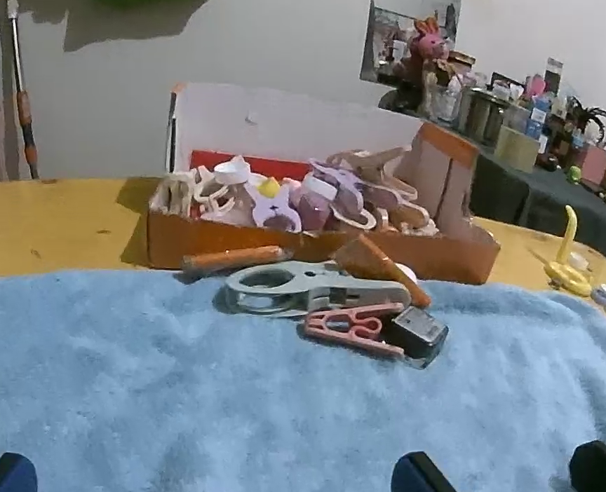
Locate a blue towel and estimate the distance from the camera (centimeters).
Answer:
[143, 422], 17.3 centimeters

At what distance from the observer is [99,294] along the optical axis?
0.249 metres

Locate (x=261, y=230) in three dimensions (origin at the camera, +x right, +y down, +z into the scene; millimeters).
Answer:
(-27, -10, 284)

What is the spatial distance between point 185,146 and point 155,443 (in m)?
0.358

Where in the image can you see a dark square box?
[420,334]

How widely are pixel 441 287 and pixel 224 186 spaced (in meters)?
0.198

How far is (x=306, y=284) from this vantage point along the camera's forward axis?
261 millimetres

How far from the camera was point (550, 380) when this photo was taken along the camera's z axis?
0.270 meters

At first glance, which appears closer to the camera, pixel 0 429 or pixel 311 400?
pixel 0 429

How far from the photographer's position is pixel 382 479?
0.175 meters

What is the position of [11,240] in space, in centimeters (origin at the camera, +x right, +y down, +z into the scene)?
(-24.6, -1.5, 30.8)

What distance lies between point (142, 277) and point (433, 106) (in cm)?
104.3

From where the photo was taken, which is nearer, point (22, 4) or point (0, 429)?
point (0, 429)

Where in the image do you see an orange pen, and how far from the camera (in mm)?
(234, 258), 273 mm

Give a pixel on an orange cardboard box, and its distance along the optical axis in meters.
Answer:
(294,242), 0.287 meters

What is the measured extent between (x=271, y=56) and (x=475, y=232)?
3.151 feet

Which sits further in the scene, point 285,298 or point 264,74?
point 264,74

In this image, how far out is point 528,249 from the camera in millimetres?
530

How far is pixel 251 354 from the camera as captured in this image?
0.232m

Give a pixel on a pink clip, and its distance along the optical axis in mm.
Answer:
(350, 327), 257 mm

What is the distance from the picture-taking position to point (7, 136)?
1.034m

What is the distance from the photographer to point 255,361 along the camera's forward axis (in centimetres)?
22.8
